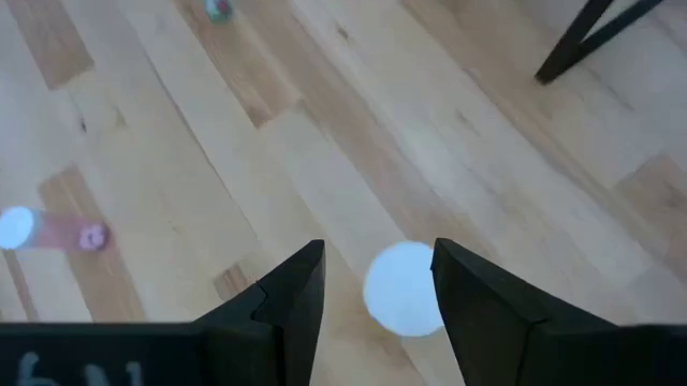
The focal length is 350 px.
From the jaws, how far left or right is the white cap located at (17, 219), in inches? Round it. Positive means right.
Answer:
-8
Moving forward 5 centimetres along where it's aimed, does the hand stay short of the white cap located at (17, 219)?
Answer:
yes
